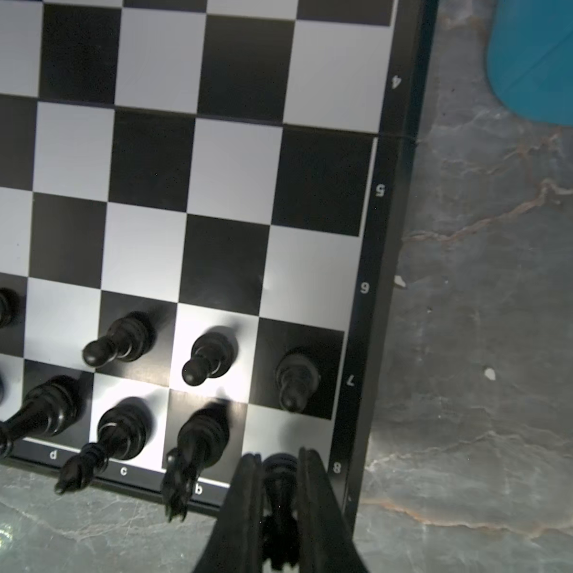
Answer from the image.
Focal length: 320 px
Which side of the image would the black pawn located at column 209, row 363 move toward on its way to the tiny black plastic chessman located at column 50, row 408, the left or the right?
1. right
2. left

2

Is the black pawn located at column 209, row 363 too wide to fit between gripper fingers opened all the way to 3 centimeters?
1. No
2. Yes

1

